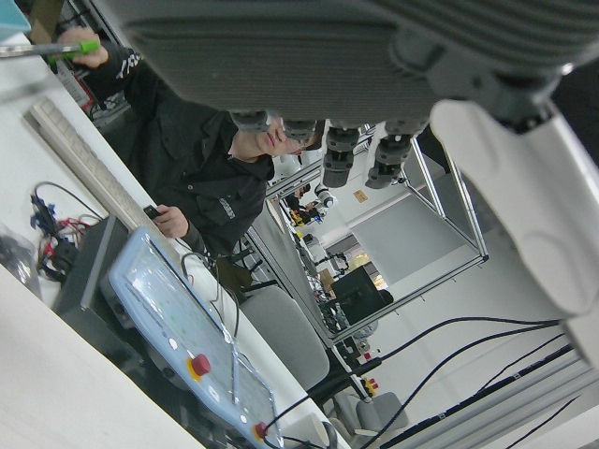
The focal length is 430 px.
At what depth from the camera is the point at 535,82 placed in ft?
0.224

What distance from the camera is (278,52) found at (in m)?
0.083

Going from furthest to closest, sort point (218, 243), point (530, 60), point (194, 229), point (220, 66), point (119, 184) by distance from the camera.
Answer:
1. point (218, 243)
2. point (194, 229)
3. point (119, 184)
4. point (220, 66)
5. point (530, 60)

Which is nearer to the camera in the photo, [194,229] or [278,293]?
[194,229]

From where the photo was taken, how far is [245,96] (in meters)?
0.096

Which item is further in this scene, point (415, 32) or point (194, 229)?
point (194, 229)

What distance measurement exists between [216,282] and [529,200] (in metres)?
1.220

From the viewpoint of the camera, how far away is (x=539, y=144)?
7.3 cm

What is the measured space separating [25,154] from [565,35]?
80.1cm

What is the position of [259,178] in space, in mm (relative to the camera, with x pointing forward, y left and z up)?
(1331, 127, 137)

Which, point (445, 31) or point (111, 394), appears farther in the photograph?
point (111, 394)

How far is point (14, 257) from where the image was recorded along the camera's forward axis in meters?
0.527

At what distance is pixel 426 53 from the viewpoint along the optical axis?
76 mm

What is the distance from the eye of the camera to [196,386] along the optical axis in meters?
0.588

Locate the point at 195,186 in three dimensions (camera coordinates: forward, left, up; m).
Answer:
(1.272, 0.311, 0.106)

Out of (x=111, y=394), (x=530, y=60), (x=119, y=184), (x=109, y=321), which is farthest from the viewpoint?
(x=119, y=184)

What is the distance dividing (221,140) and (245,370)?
65.0 centimetres

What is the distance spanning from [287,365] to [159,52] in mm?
1503

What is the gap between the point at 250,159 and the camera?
1.296 metres

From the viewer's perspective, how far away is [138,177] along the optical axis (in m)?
1.222

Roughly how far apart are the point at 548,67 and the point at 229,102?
0.063 meters

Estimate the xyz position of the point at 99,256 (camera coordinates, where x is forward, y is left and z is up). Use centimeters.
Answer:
(61.3, 28.5, -4.9)
